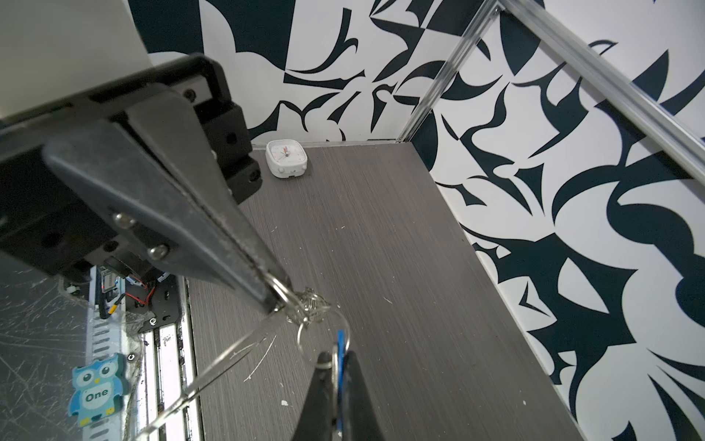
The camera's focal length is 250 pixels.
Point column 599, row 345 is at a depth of five hundred twenty-five millimetres.
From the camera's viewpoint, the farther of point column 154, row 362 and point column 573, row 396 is point column 573, row 396.
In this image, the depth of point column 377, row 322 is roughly five hundred twelve millimetres.
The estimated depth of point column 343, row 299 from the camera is five hundred thirteen millimetres.
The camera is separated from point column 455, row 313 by five hundred eighty-six millimetres.
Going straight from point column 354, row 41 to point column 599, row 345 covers eight hundred twenty millimetres.
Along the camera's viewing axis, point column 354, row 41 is five hundred sixty-six millimetres out.
